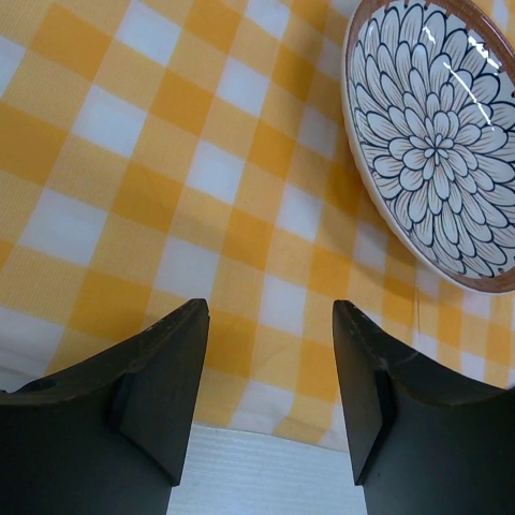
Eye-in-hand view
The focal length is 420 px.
Prompt: From the TCP, which is closer: the flower-patterned plate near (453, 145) or the yellow-checked cloth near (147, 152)?
A. the yellow-checked cloth B. the flower-patterned plate
Response: A

